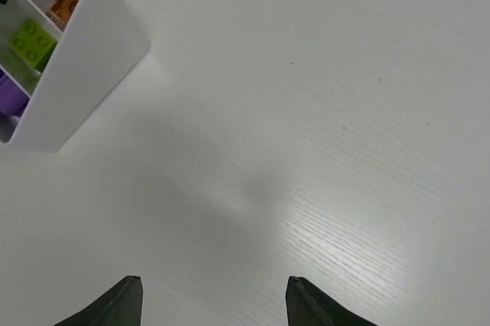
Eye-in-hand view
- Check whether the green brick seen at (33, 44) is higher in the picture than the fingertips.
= yes
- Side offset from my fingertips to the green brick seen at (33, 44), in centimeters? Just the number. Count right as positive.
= -16.1
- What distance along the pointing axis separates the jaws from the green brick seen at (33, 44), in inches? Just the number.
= 11.2
